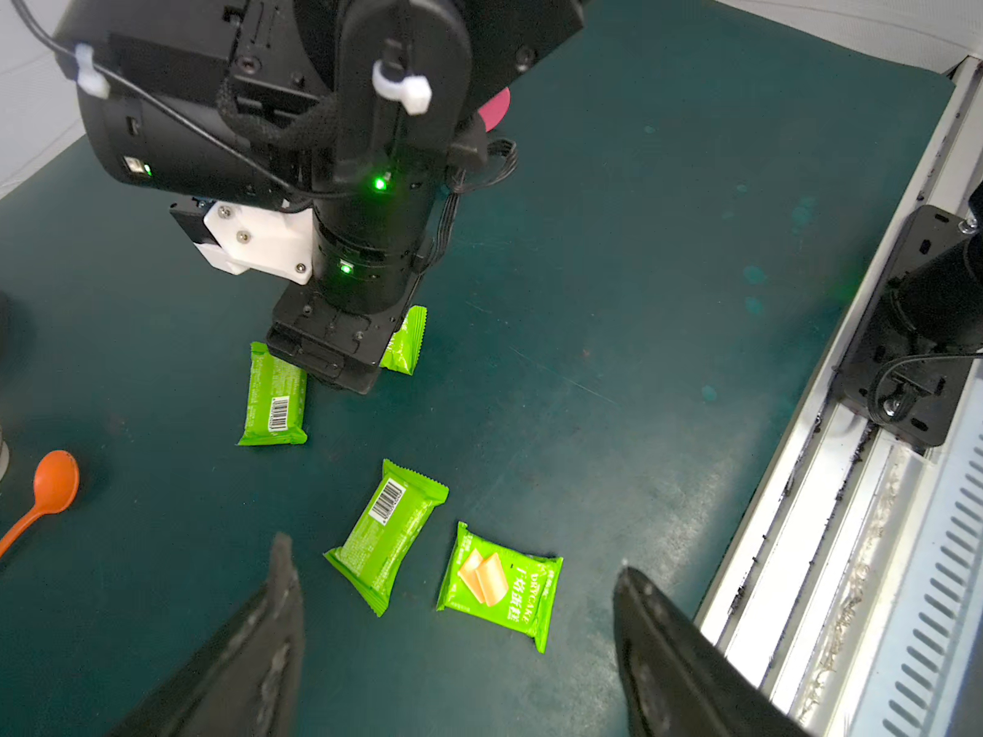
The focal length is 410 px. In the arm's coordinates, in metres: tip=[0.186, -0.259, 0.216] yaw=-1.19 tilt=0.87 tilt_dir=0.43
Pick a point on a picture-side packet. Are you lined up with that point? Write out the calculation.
Picture-side packet: pixel (500, 587)
Where the gripper would land, going straight down: (476, 559)
Gap right in the image ≈ 0.016 m
Gap up in the image ≈ -0.015 m
Image right, in the arm's axes = (cos(yaw), sin(yaw)) = (cos(-1.19), sin(-1.19)) = (0.372, -0.928)
Image up, in the arm's axes = (-sin(yaw), cos(yaw)) = (0.928, 0.372)
Move = gap right · image right + gap up · image up = 0.016 · (0.372, -0.928) + (-0.015) · (0.928, 0.372) = (-0.008, -0.020) m
New position = tip + move = (0.186, -0.259) + (-0.008, -0.020) = (0.178, -0.279) m
Length of the move = √((-0.008)² + (-0.020)²) = 0.022 m
Lined up (within 0.02 m)? 0.022 ≥ 0.02, so no
